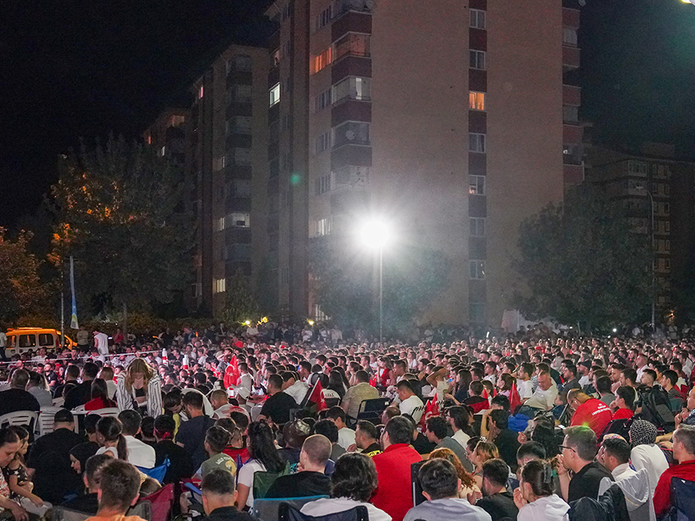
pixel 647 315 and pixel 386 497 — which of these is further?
pixel 647 315

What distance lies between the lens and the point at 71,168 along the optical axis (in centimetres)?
5412

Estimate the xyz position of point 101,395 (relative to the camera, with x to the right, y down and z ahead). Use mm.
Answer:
(-3094, 1731, 11964)

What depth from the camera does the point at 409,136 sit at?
50.0m

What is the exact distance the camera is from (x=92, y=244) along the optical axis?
53193 mm

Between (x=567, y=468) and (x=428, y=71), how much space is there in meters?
45.6

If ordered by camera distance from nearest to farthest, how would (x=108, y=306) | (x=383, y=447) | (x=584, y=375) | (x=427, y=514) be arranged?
1. (x=427, y=514)
2. (x=383, y=447)
3. (x=584, y=375)
4. (x=108, y=306)

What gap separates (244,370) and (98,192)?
38292mm

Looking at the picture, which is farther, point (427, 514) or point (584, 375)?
point (584, 375)

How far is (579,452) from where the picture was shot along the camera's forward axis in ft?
21.7

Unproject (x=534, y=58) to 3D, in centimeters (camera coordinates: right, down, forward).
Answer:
(1094, -1181, 5263)

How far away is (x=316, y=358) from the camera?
2107cm

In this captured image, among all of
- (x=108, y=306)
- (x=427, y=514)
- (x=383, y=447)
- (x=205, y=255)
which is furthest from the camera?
(x=205, y=255)

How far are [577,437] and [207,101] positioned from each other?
6508cm

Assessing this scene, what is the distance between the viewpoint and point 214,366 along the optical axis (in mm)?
19770

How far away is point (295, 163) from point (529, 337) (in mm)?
20101

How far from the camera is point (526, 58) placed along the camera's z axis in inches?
2065

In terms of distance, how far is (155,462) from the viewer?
8333mm

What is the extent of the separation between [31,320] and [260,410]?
152ft

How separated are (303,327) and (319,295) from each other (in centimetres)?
382

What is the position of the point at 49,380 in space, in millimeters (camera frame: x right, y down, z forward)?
(-6257, 2587, 20203)

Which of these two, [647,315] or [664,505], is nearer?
[664,505]

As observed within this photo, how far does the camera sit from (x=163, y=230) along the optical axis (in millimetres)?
54038
